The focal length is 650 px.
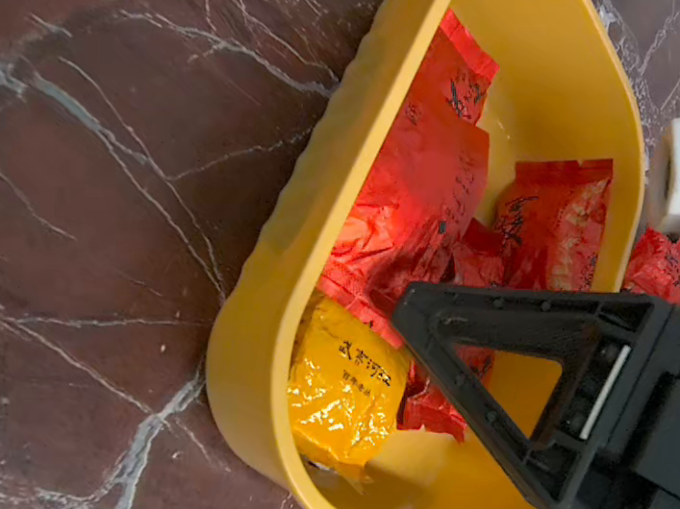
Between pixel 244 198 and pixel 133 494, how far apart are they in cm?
10.8

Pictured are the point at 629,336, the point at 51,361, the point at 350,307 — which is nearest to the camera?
the point at 629,336

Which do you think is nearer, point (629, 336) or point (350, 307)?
point (629, 336)

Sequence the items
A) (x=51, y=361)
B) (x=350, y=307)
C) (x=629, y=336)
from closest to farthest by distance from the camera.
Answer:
(x=629, y=336)
(x=51, y=361)
(x=350, y=307)

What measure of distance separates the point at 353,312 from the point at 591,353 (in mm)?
84

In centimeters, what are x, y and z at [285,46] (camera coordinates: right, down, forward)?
(-2.0, -7.6, 27.1)

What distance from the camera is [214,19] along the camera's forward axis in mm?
251

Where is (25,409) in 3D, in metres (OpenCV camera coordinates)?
(-0.094, 0.045, 0.200)

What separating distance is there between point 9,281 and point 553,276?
0.224 metres

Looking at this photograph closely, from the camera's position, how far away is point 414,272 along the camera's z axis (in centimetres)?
23.7

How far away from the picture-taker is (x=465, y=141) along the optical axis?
0.266 m

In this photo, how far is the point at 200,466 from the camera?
0.234 m

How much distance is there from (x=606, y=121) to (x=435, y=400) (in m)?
0.166

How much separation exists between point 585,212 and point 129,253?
0.214 meters

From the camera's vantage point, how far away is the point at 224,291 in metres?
0.245

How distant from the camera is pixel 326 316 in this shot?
223mm

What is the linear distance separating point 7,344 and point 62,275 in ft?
0.083

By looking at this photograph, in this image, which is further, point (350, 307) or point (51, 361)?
point (350, 307)

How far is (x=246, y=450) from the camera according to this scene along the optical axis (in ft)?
0.683

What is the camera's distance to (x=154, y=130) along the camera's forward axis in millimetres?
233

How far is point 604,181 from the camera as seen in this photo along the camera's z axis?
0.325 m

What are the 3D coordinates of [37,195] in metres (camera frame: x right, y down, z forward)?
(-0.091, -0.015, 0.208)
